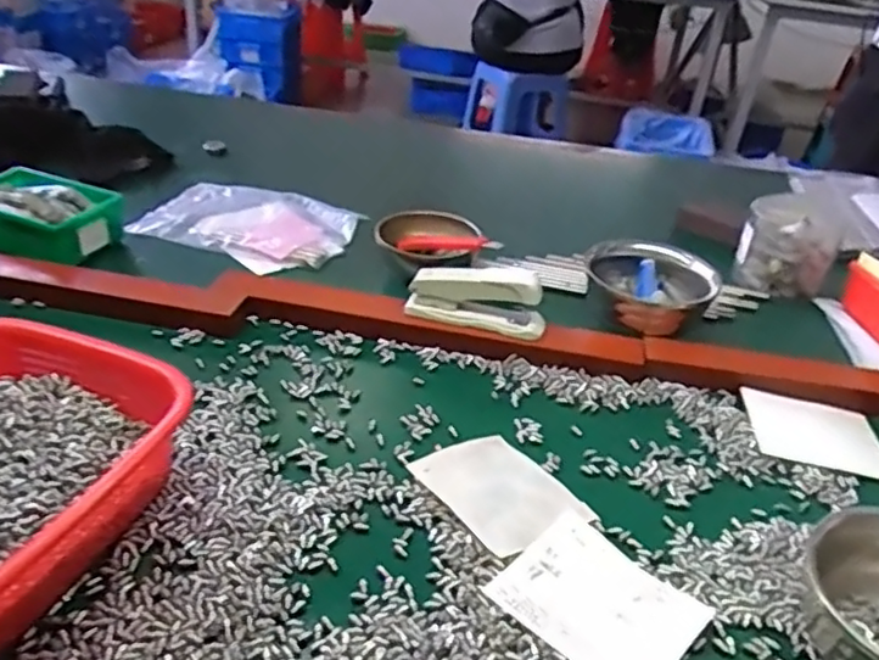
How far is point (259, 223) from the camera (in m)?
0.858
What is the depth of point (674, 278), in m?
0.715
